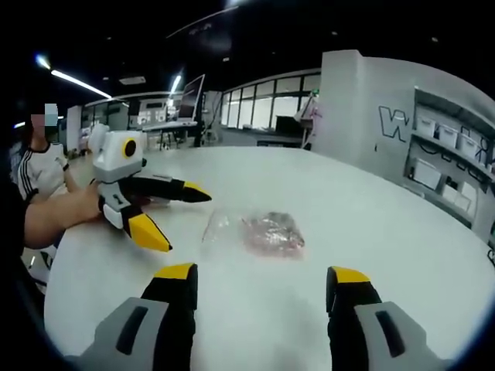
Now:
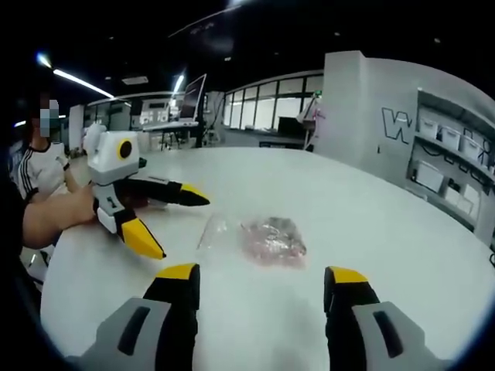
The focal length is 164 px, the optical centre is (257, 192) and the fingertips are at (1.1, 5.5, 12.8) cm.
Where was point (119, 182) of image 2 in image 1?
[123, 180]
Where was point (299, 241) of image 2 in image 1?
[297, 234]
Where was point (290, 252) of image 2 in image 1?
[289, 244]
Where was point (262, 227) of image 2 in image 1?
[262, 221]
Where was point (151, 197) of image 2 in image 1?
[155, 195]
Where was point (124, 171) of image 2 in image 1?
[128, 169]
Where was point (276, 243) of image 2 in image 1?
[276, 236]
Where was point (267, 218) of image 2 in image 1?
[267, 213]
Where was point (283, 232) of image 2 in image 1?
[282, 225]
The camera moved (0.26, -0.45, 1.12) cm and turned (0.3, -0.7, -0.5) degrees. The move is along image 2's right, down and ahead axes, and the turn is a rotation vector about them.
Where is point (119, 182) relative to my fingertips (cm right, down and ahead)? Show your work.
In image 1: (123, 180)
Lens distortion: too large to triangulate
Depth: about 17.1 cm
Right of the camera: about -19.6 cm
Down from the camera: about -1.4 cm
From the fingertips = (right, down, depth) - fingertips = (-19.6, -1.4, 17.1) - (1.1, 5.5, 12.8) = (-20.7, -6.9, 4.3) cm
Would closing now pinch that exact spot? no
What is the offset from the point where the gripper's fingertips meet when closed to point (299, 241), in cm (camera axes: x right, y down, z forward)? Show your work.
In image 1: (297, 234)
Lens distortion: small
Corrected for the turn = (297, 234) rotated by (-0.3, 0.7, 0.5) degrees = (299, 235)
Shift in y = 235 - 241 = -6 px, too small to triangulate
Depth: about 18.7 cm
Right of the camera: about 5.1 cm
Down from the camera: about 5.9 cm
From the fingertips = (right, down, depth) - fingertips = (5.1, 5.9, 18.7) - (1.1, 5.5, 12.8) = (4.0, 0.4, 5.9) cm
Would closing now pinch that exact spot? no
